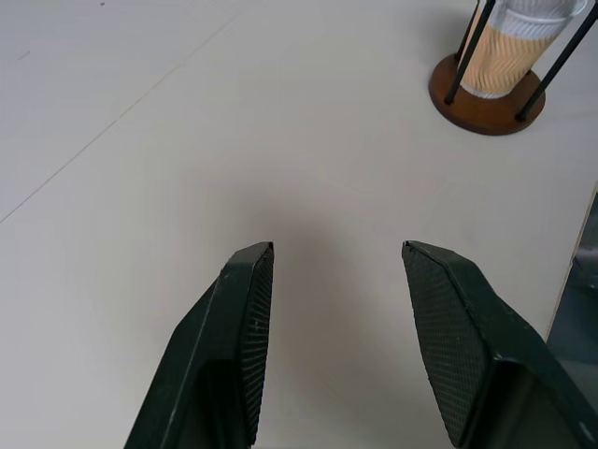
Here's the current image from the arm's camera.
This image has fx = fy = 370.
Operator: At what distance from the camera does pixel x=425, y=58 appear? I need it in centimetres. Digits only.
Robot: 36.0
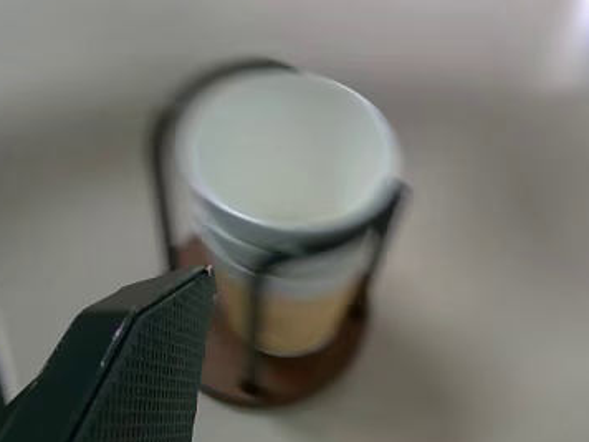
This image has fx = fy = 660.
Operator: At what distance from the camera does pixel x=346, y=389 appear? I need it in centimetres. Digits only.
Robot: 30.7
